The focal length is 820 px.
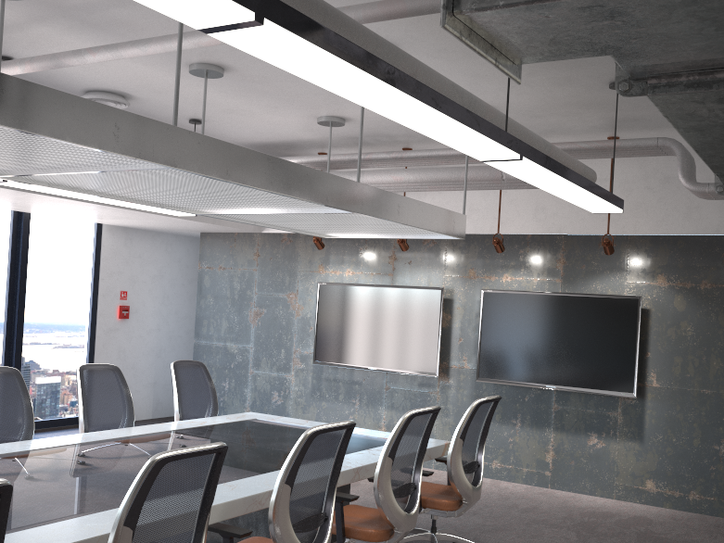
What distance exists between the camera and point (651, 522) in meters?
6.96

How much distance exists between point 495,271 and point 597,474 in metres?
2.26

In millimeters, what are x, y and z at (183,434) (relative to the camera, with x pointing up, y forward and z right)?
(-1132, 5695, -1243)

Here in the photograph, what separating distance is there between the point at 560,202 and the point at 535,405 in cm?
206

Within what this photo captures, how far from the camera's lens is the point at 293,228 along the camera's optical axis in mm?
6791

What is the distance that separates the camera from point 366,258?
9.37 metres

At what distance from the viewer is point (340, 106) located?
6851 millimetres

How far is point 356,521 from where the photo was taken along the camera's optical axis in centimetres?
475

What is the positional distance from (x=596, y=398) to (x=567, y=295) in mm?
1045

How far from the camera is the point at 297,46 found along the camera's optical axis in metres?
2.42

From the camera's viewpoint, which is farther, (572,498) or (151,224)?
(151,224)

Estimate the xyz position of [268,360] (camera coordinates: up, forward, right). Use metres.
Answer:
(-1.09, 10.00, -1.14)

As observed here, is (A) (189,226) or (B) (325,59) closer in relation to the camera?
(B) (325,59)

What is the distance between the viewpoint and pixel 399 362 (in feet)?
29.3

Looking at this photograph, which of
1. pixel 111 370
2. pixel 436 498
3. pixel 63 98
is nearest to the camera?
pixel 63 98

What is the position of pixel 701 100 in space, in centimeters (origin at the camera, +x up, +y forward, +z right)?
(73, 354, 146)

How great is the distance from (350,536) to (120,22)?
11.0 feet

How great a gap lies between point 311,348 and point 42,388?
323cm

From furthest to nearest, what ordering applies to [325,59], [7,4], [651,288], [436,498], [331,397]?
[331,397]
[651,288]
[436,498]
[7,4]
[325,59]

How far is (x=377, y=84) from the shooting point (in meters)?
2.77

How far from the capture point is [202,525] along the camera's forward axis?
3233mm

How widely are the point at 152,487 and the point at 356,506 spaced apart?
2293mm

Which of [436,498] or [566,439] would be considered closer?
[436,498]
